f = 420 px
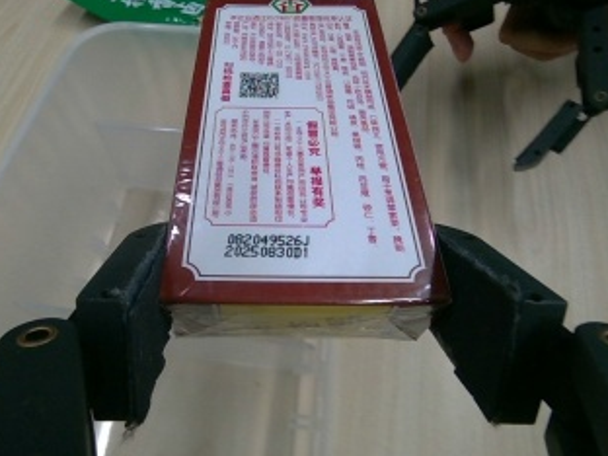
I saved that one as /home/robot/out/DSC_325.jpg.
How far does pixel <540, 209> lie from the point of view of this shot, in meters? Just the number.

0.281

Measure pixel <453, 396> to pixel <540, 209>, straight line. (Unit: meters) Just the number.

0.136

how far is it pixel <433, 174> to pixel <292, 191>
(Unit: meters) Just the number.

0.223

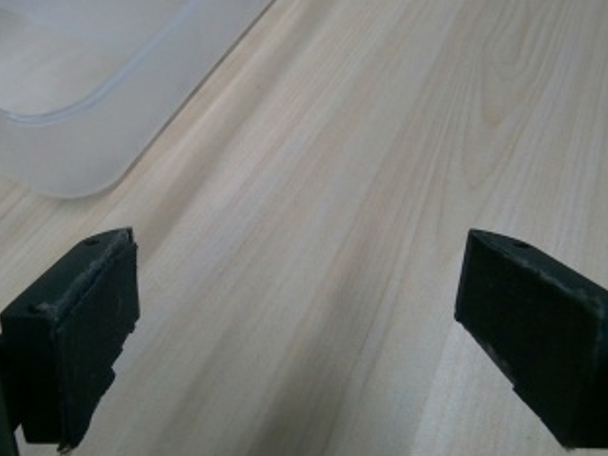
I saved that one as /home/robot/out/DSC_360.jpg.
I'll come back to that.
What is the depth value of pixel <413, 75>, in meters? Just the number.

0.221

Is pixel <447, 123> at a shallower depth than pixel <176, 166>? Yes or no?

No.

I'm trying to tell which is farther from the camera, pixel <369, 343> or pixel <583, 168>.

pixel <583, 168>

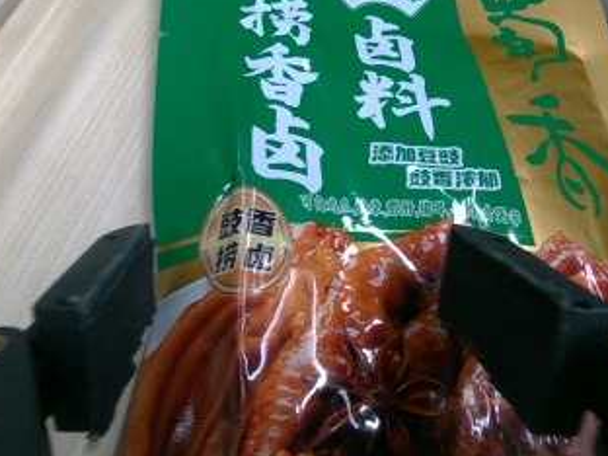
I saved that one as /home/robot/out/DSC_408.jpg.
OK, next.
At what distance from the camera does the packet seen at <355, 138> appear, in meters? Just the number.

0.119

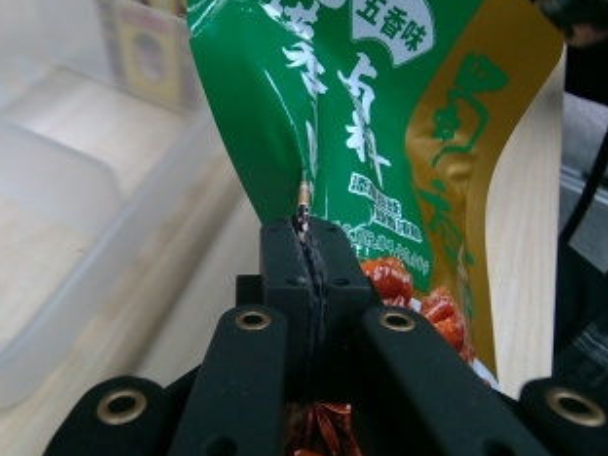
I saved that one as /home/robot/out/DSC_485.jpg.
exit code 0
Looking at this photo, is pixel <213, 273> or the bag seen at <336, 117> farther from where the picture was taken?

pixel <213, 273>

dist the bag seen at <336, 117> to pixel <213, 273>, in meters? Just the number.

0.097

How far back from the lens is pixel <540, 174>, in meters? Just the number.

0.290

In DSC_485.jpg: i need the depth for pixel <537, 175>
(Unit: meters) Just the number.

0.289

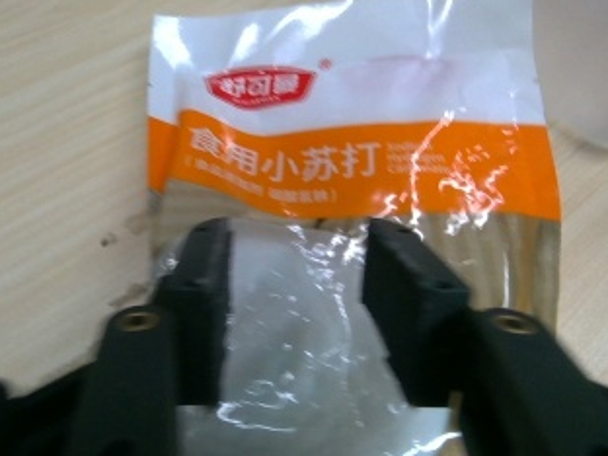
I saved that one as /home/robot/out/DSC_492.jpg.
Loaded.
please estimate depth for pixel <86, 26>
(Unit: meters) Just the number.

0.201

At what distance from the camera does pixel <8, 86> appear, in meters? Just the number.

0.180

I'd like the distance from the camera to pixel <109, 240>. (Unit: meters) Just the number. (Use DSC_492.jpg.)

0.154

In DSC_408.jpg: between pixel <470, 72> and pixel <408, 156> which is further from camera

pixel <470, 72>

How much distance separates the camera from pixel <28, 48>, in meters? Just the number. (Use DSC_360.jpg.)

0.191

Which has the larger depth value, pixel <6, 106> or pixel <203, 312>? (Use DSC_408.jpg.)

pixel <6, 106>

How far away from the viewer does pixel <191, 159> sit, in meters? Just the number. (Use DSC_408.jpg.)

0.112

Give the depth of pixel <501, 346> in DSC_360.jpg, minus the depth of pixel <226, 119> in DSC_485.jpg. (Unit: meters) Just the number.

-0.039

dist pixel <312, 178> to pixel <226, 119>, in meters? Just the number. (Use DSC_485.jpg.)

0.031

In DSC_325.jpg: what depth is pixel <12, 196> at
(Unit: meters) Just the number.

0.165

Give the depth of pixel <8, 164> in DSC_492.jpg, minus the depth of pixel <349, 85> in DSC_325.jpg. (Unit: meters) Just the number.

0.058

